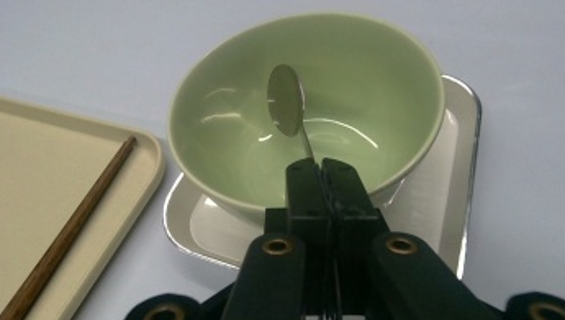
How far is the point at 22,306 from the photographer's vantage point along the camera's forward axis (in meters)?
0.186

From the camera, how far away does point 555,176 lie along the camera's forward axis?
183mm

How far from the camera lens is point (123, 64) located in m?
0.317

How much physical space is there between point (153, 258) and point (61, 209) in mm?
79

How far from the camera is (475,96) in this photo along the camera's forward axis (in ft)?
0.657

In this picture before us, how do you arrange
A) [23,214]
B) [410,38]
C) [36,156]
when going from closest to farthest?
[410,38] → [23,214] → [36,156]

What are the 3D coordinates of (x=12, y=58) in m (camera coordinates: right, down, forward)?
(-0.270, -0.101, 0.358)

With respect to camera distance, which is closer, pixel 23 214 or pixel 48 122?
pixel 23 214

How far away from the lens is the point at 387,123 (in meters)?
0.191

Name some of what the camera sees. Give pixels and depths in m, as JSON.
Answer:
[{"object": "bowl", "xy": [367, 74], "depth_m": 0.194}]

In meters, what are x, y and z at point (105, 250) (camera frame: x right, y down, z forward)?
(-0.095, 0.049, 0.192)

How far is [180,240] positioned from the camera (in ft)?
0.609

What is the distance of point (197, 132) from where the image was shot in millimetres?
175

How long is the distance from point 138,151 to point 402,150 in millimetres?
171

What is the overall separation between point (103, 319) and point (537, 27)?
33.4cm

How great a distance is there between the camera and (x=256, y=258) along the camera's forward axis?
67 millimetres

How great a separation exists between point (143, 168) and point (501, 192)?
0.213m

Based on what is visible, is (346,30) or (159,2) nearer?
(346,30)
